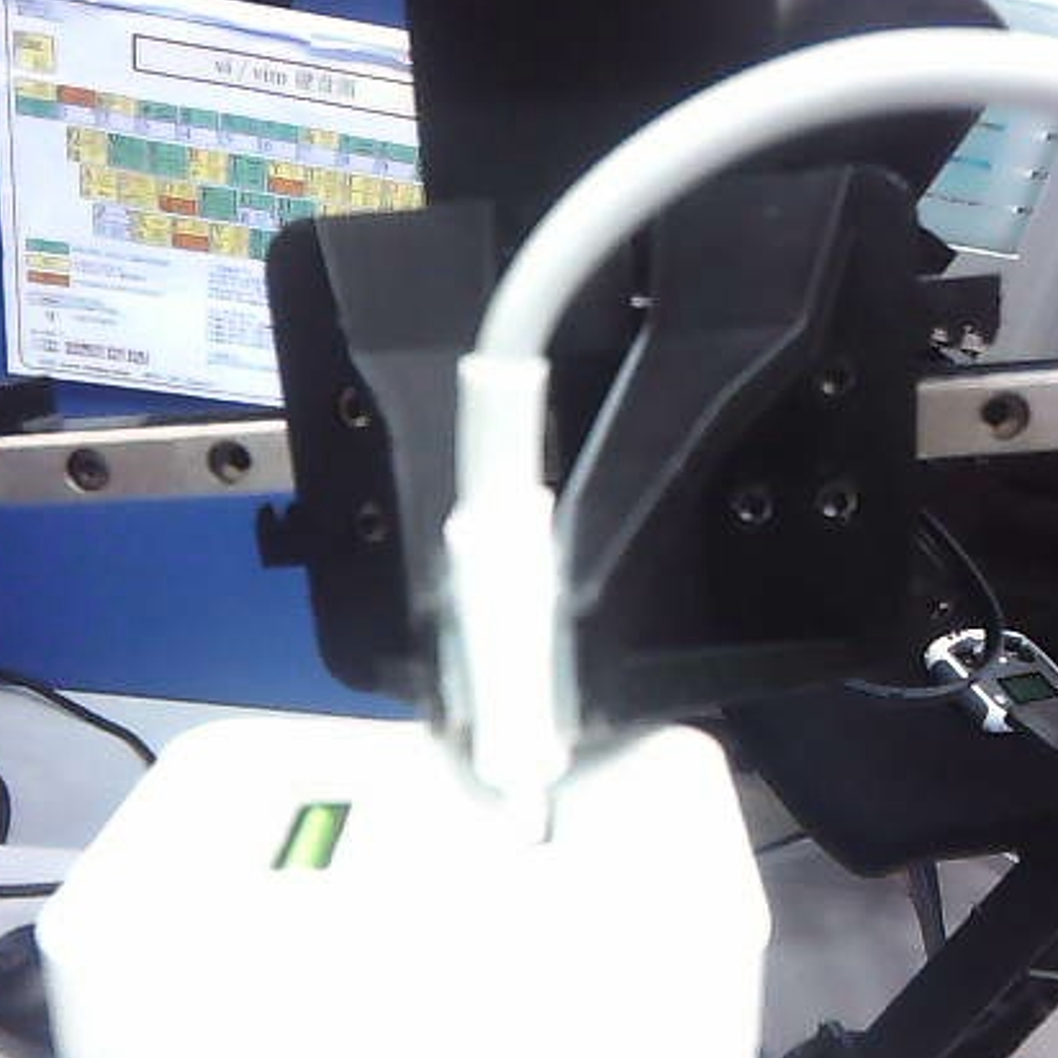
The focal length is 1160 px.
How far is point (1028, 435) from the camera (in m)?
0.15
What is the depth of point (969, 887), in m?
1.70
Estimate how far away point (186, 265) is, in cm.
64.1
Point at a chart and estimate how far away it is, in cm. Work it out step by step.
Position in the image: (181, 183)
Endpoints: (166, 392), (218, 28)
Apparent size = sqrt((218 - 166)^2 + (392 - 28)^2) = 368 px
Physical size: about 20.0 cm
Distance = focal length * physical size / apparent size = 1160 * 20.0 / 368 = 63.0 cm
